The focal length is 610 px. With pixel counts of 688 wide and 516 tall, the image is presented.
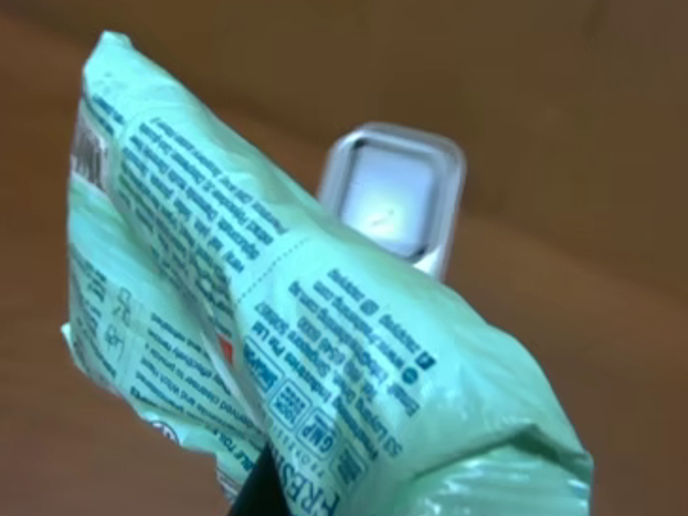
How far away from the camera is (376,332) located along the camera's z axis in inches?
3.27

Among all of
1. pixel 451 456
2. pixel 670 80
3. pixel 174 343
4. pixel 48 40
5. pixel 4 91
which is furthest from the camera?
pixel 48 40

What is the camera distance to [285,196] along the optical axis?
0.102 m

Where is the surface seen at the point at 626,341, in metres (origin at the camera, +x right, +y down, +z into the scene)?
(0.214, 0.063, 0.469)

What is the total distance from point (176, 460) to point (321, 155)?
0.286m

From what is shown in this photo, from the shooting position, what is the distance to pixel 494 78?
441mm

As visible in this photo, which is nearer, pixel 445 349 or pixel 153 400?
pixel 445 349

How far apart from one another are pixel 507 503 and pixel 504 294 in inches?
16.34

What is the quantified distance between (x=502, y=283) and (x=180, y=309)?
16.27 inches

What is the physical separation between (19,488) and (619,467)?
380mm

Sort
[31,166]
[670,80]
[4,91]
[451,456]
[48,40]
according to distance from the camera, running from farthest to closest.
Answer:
[48,40]
[4,91]
[31,166]
[670,80]
[451,456]

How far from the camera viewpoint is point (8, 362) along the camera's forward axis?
40.3cm

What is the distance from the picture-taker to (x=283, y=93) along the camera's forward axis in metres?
0.539

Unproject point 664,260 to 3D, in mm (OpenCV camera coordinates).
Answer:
(258, 2, 497)

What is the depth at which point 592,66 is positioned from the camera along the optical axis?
0.405 metres

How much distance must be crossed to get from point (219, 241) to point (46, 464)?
13.56 inches

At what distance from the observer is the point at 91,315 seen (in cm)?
11.2

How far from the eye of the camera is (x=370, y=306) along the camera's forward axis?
8.5cm

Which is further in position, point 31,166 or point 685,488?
point 31,166

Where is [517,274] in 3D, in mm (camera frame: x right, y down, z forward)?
(139, 13, 494)

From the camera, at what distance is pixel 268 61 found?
520 millimetres

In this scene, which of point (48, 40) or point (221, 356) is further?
point (48, 40)

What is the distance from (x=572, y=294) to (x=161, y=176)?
0.443 m
